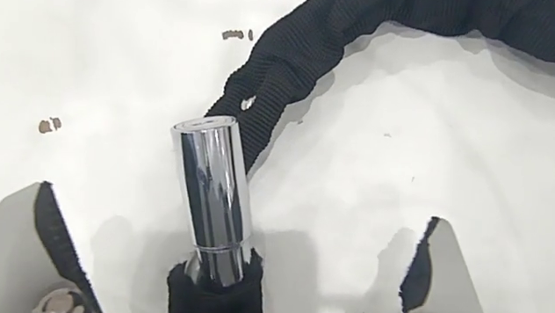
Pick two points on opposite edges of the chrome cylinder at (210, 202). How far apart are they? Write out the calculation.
True size ≈ 1.6 cm
Edges: (188, 206), (246, 196)
Size in pixels = √((246 - 188)² + (206 - 196)²) = 59 px
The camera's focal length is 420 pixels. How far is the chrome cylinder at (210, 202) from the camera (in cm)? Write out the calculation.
Distance from the camera = focal length × true size / size in pixels = 420 × 1.6 / 59 = 11.4 cm
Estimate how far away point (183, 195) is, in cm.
11.3
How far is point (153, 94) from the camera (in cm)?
16.1
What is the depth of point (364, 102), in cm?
15.2
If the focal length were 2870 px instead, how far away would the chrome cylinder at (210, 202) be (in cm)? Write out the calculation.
Distance from the camera = focal length × true size / size in pixels = 2870 × 1.6 / 59 = 77.8 cm
